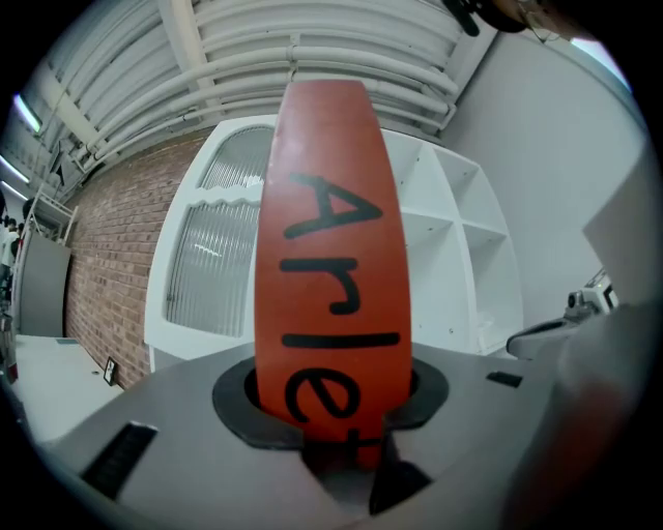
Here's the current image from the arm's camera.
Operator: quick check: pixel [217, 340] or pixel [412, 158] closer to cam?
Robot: Pixel [217, 340].
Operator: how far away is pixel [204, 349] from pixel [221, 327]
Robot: Approximately 5.1 cm.
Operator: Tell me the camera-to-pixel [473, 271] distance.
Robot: Approximately 48.9 cm.
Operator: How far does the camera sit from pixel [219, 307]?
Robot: Approximately 22.2 cm.
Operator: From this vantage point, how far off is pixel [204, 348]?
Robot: Approximately 19.7 cm.
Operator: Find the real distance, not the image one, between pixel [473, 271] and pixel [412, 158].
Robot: Approximately 49.4 cm.
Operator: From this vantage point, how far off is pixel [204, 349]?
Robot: Approximately 19.7 cm.
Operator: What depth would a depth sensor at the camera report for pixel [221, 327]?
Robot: Approximately 21.4 cm.
